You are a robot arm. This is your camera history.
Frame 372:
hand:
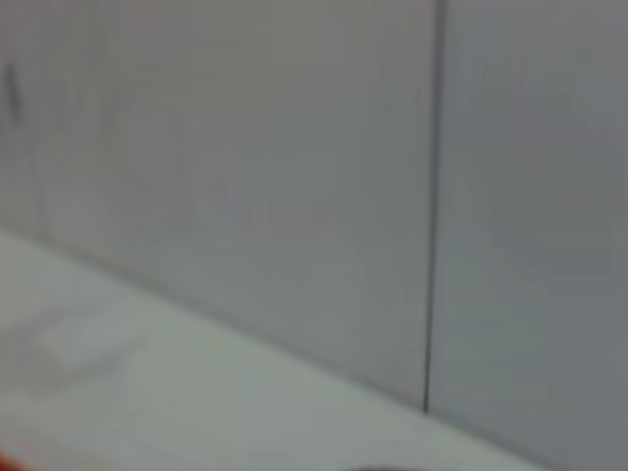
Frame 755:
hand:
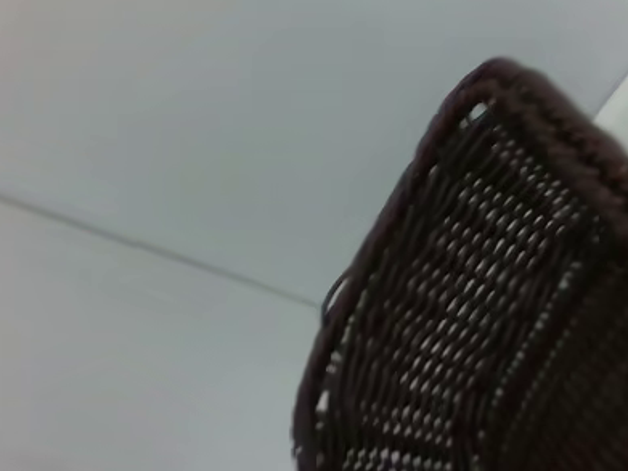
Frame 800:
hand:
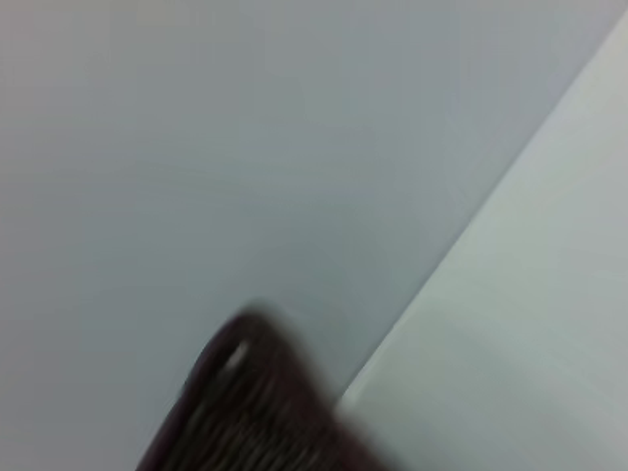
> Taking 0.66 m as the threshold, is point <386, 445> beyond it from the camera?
no
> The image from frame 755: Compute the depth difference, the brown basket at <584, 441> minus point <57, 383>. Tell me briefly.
Estimated -0.273 m.
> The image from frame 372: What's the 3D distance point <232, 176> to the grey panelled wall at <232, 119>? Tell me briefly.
Roughly 0.043 m.
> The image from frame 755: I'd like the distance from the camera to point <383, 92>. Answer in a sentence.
That's 0.507 m.
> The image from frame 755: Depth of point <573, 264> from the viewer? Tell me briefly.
Approximately 0.389 m.
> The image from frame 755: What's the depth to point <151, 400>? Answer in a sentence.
Its depth is about 0.667 m.
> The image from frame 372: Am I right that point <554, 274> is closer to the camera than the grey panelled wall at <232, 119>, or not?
yes
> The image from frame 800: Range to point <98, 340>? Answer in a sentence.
Its depth is about 0.511 m.
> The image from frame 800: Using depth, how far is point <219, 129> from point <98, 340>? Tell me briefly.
approx 0.135 m
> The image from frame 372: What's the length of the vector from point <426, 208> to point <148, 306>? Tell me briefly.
About 0.290 m apart.
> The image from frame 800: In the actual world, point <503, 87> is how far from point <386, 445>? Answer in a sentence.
I get 0.181 m.
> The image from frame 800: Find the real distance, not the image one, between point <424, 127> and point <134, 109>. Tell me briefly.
Somewhere around 0.135 m.
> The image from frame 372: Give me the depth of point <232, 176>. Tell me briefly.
0.675 m or so.
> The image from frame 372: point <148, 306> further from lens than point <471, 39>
yes
